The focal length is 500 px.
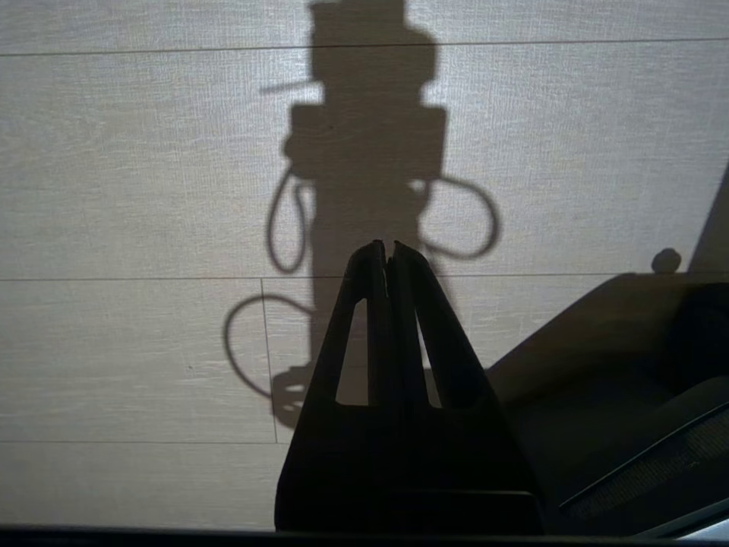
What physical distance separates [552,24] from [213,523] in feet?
2.056

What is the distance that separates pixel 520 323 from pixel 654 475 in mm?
202

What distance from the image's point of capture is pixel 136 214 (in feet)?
1.419

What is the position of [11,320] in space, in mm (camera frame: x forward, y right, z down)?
(471, -352, 46)

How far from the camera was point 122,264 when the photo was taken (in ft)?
1.475

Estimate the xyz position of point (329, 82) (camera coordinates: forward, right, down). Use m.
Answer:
(0.397, -0.029, -0.153)

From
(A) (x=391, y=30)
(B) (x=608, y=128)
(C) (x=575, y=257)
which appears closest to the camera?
(A) (x=391, y=30)

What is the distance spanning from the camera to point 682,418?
1.003 feet

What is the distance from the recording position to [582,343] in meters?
0.489

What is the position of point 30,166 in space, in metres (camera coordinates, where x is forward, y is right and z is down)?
(0.415, -0.291, -0.093)

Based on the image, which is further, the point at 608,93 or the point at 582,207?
the point at 582,207

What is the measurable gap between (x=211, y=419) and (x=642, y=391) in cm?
42.6

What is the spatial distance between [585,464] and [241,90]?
1.229 feet

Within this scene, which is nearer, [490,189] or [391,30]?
[391,30]

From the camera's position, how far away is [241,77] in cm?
39.4

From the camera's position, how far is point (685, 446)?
11.49 inches

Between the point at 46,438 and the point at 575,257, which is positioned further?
the point at 46,438

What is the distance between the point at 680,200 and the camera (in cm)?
43.9

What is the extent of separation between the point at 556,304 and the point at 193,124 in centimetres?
36.4

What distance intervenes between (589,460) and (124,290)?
41.3cm

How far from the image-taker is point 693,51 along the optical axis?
1.298 feet

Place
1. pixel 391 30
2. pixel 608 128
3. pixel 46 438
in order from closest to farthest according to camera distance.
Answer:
pixel 391 30
pixel 608 128
pixel 46 438

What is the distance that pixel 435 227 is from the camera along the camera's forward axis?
0.444 metres
